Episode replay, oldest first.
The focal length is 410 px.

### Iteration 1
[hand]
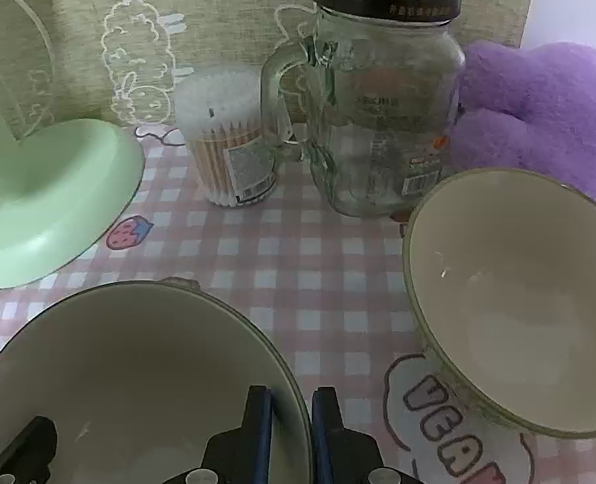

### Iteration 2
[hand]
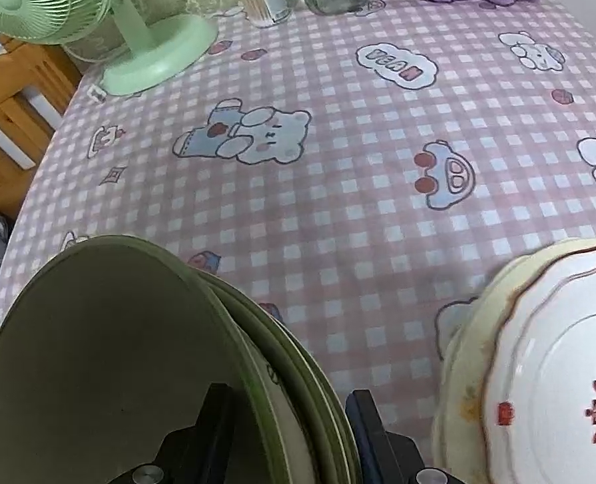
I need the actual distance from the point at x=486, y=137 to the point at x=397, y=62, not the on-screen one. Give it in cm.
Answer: 13.1
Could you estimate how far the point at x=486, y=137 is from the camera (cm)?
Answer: 30.9
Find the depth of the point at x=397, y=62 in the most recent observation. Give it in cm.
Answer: 38.2
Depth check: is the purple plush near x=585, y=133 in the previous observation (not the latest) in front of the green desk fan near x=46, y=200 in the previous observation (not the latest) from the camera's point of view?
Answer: yes
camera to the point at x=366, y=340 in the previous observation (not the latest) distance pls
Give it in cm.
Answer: 20.0
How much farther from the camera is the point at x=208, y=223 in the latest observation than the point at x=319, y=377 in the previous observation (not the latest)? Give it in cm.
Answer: 13.7
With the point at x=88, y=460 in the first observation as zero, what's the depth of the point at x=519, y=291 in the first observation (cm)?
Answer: 4.4
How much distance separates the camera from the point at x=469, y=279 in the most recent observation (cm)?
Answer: 25.1
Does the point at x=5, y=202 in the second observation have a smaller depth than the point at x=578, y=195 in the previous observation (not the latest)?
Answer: no
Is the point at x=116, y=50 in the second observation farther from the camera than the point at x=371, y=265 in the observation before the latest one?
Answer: yes
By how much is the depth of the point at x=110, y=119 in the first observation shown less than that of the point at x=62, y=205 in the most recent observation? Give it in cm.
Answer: 5.8
